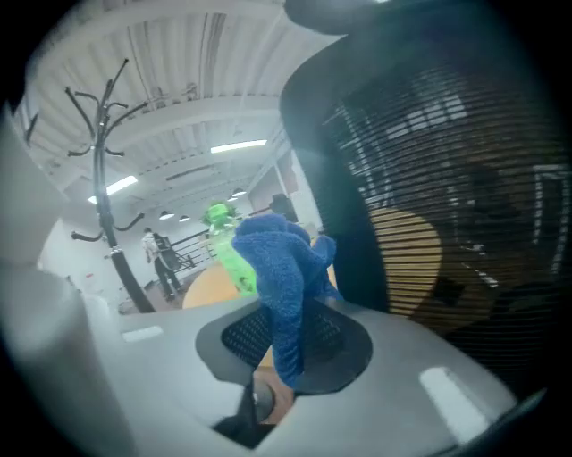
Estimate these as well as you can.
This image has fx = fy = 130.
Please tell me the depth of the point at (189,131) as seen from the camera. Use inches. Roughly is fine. 81 in
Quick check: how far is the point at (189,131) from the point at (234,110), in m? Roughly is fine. 1.18 m
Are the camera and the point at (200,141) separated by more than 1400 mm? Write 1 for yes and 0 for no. 1
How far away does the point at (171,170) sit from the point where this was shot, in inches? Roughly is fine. 115 in
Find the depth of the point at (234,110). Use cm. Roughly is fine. 173 cm
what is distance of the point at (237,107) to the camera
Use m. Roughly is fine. 1.74 m
